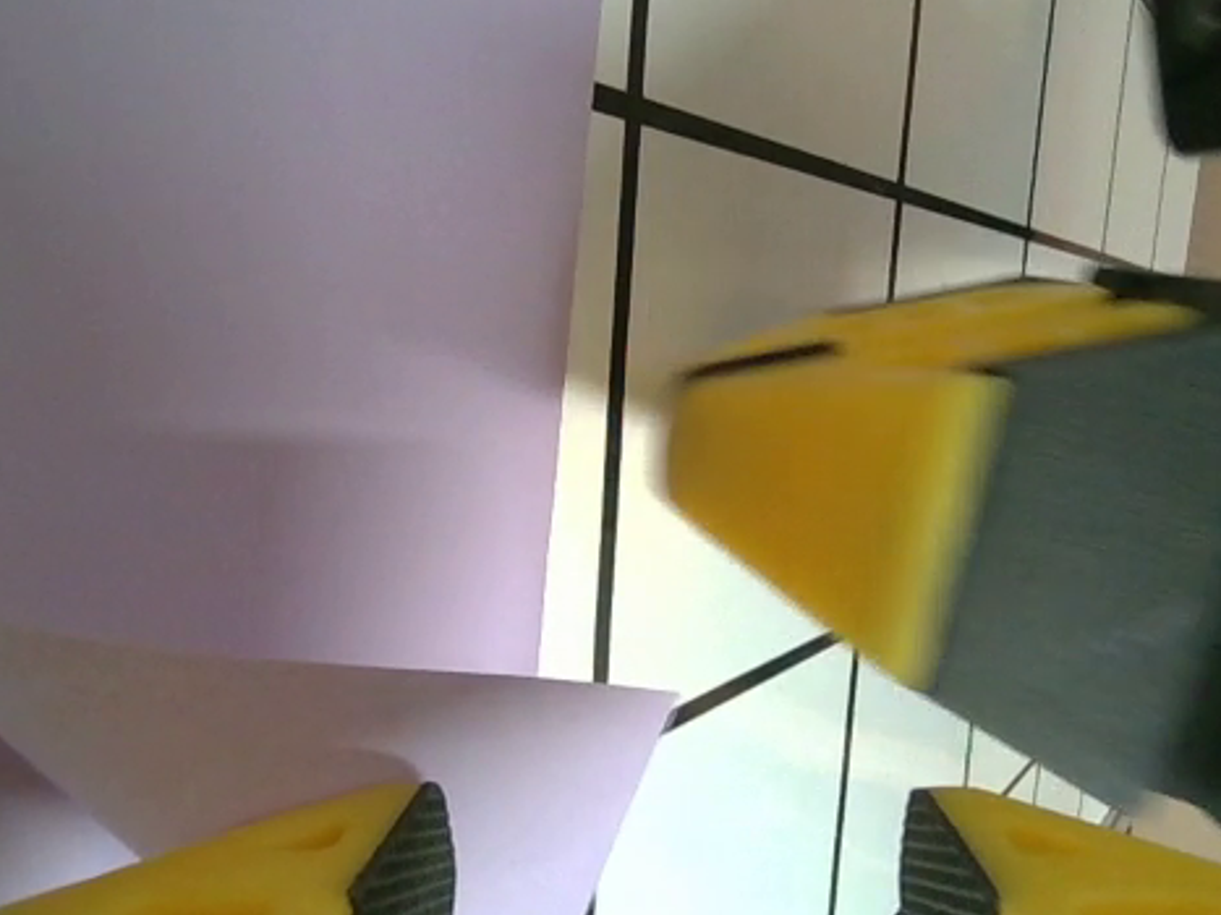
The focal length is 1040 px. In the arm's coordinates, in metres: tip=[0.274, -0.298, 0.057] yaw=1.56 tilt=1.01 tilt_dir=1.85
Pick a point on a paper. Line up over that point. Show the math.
Paper: at (181, 748)
Going straight down, the gripper lands at: (328, 702)
Error right in the picture ≈ -0.018 m
Error up in the picture ≈ 0.002 m
Picture right, in the arm's axes = (cos(yaw), sin(yaw)) = (cos(1.56), sin(1.56)) = (0.011, 1.000)
Picture up, in the arm's axes = (-sin(yaw), cos(yaw)) = (-1.000, 0.011)
Move = error right · picture right + error up · picture up = -0.018 · (0.011, 1.000) + 0.002 · (-1.000, 0.011) = (-0.002, -0.018) m
Target = tip + move = (0.274, -0.298) + (-0.002, -0.018) = (0.272, -0.316) m
Distance to move = √((-0.002)² + (-0.018)²) = 0.018 m
Lined up already (within 0.02 m)? 0.018 < 0.02, so yes
